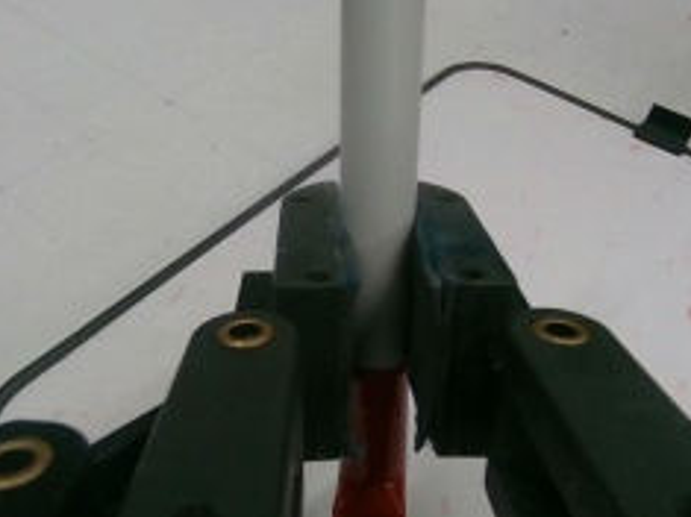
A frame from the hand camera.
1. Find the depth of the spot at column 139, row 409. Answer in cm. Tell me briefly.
Roughly 12.8 centimeters.
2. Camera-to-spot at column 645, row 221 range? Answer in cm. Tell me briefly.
18.4 centimeters or so.
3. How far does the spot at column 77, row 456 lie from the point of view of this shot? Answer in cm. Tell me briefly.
I'd say 6.0 centimeters.
